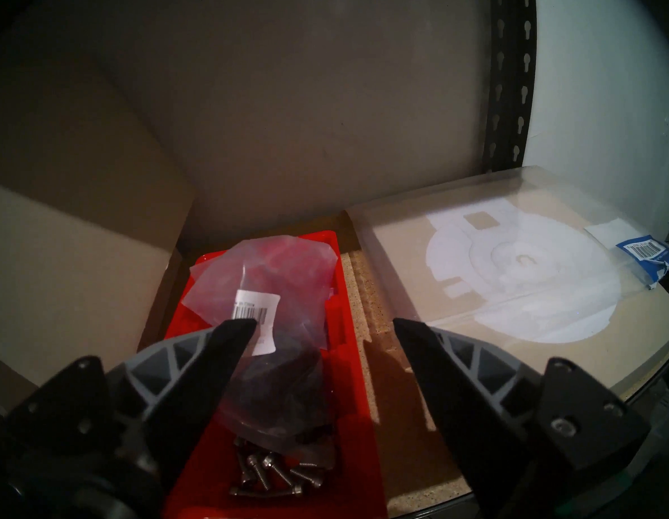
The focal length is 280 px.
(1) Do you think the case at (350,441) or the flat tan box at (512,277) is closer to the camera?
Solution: case
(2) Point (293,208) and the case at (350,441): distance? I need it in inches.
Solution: 11.9
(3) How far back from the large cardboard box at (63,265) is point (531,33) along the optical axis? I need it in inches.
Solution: 5.1
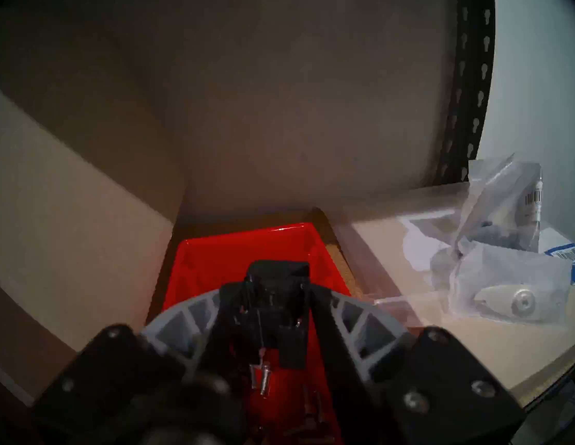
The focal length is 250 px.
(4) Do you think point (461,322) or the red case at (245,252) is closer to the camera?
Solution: point (461,322)
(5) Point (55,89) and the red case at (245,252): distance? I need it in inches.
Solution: 6.2
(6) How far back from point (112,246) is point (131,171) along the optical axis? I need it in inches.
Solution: 1.8
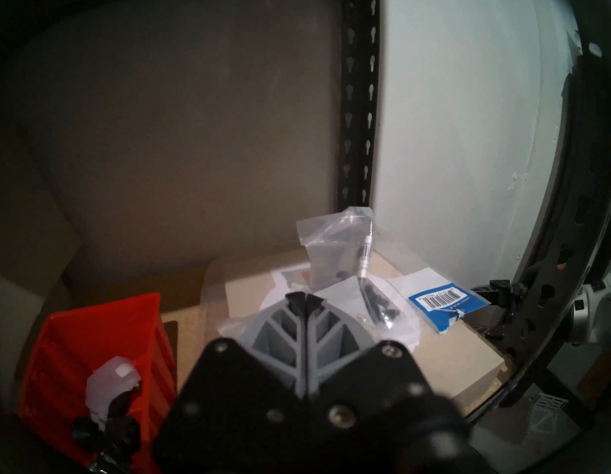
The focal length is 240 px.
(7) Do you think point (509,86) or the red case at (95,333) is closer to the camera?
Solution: red case at (95,333)
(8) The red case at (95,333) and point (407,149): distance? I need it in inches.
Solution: 19.8
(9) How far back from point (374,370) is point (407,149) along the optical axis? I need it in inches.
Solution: 14.0
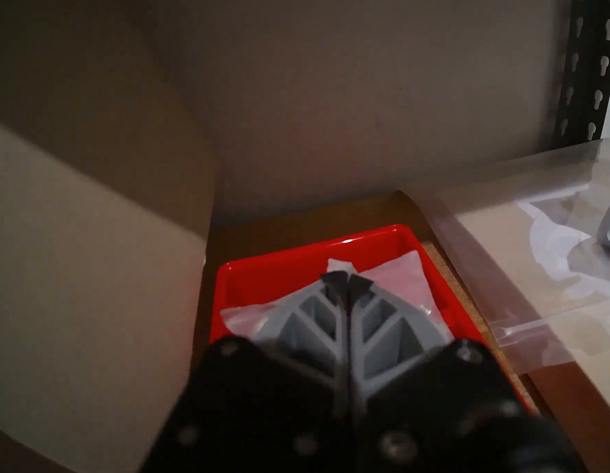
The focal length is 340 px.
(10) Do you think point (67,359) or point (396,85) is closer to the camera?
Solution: point (67,359)
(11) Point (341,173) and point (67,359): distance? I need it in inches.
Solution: 11.7
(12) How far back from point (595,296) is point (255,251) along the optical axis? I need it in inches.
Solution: 6.6
